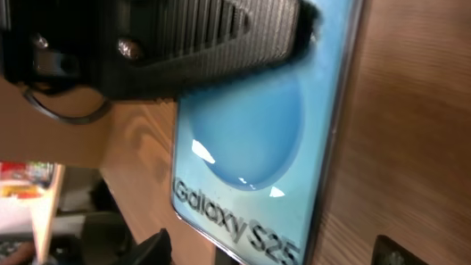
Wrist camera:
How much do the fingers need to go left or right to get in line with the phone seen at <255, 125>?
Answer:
Left by 5 mm.
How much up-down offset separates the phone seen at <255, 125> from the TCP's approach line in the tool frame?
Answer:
Up by 38 mm.
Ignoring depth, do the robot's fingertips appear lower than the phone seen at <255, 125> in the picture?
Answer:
Yes.
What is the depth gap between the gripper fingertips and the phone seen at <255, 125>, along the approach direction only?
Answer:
12 mm.
